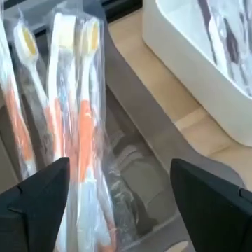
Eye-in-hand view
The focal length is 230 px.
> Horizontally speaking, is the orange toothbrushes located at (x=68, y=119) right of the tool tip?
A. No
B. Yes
A.
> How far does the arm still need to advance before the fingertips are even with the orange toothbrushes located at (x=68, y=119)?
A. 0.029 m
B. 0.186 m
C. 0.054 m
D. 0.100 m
C.
